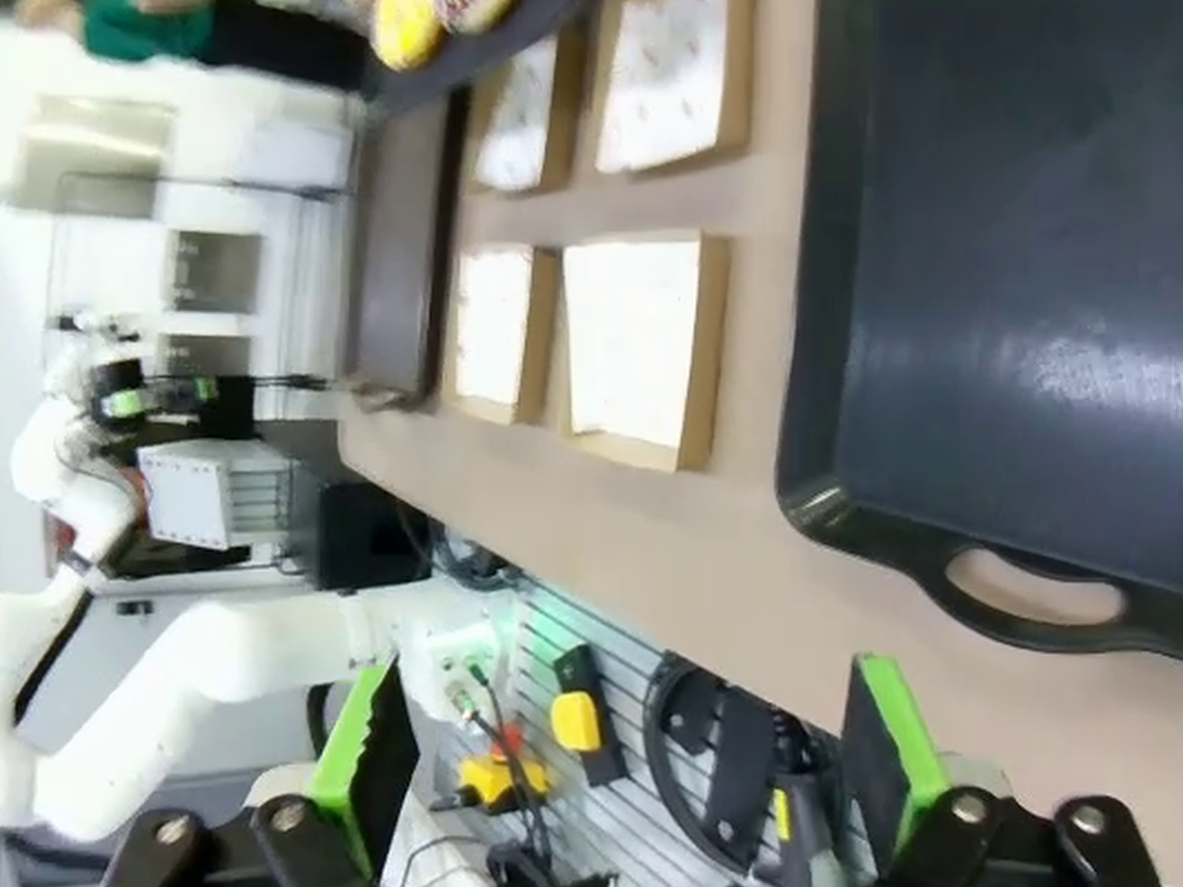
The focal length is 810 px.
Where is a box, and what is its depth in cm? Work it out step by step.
Position in the image: (505, 281)
Edge pixels: (490, 420), (510, 245)
Size in the image = √((510 - 490)² + (420 - 245)²) = 176 px
True size ≈ 14.7 cm
Depth = focal length · true size / size in the image = 810 · 14.7 / 176 = 67.7 cm
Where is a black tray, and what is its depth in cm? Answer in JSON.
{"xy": [1059, 241], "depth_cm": 30.3}
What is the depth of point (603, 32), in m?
0.543
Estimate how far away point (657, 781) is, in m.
0.739
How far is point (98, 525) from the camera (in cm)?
84.8
